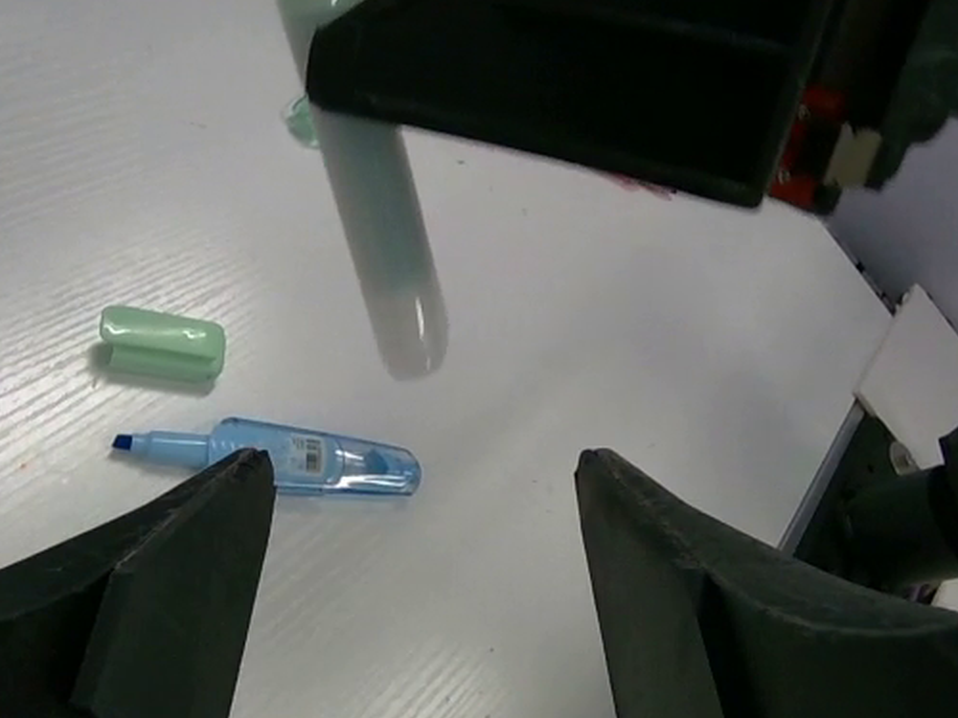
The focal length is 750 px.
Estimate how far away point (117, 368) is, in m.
0.270
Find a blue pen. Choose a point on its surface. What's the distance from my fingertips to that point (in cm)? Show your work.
Where the fingertips would meet: at (422, 462), depth: about 14.9 cm
Blue pen: at (317, 464), depth: about 28.4 cm
Ahead = object depth - fingertip depth = 28.4 - 14.9 = 13.5 cm
Right of the fingertips: about -4.5 cm
Down from the fingertips: about 1.6 cm
Distance = sqrt(ahead^2 + right^2 + down^2) = sqrt(13.5^2 + (-4.5)^2 + 1.6^2) = 14.3 cm
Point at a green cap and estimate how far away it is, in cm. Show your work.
Location: (163, 345)
Edge pixels: (101, 336), (223, 354)
Span in pixels = sqrt((223 - 101)^2 + (354 - 336)^2) = 123 px
Physical span: about 4.2 cm
Depth = focal length * physical span / span in pixels = 750 * 4.2 / 123 = 25.6 cm
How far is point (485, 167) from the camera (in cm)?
41.6
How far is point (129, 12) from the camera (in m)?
0.333
